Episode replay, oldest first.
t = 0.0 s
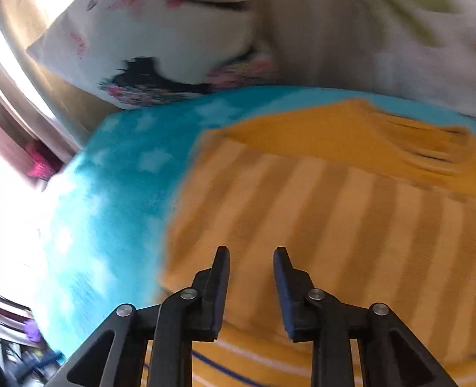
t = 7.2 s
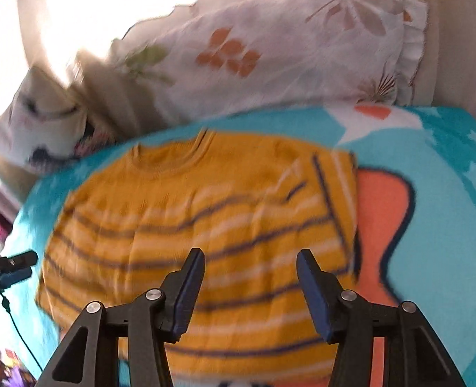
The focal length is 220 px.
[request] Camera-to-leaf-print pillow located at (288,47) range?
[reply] ~218 mm
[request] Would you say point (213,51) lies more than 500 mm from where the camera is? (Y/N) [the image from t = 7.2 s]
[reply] N
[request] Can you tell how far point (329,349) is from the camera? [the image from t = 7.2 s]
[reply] ~103 mm
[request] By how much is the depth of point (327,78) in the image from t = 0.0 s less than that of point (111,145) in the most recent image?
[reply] 147 mm
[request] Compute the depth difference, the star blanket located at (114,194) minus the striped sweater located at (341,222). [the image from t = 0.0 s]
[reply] ~135 mm
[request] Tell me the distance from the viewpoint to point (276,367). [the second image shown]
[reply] ~103 mm
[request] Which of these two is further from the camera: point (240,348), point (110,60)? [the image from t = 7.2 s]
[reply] point (110,60)
